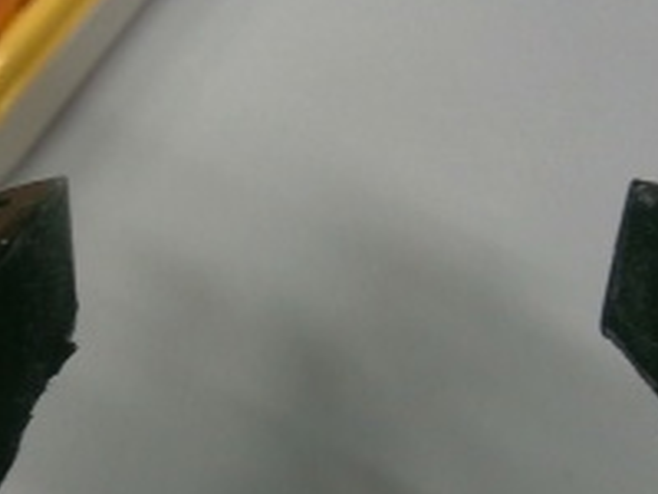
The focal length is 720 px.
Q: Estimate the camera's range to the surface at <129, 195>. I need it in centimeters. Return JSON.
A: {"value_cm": 17.7}
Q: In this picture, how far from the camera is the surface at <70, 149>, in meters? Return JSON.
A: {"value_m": 0.180}
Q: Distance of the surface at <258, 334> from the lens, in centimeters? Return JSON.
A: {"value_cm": 16.9}
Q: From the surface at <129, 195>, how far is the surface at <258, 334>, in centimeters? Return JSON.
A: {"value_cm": 4.8}
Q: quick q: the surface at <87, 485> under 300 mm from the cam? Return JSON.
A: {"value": true}
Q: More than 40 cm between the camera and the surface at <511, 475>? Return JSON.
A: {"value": false}
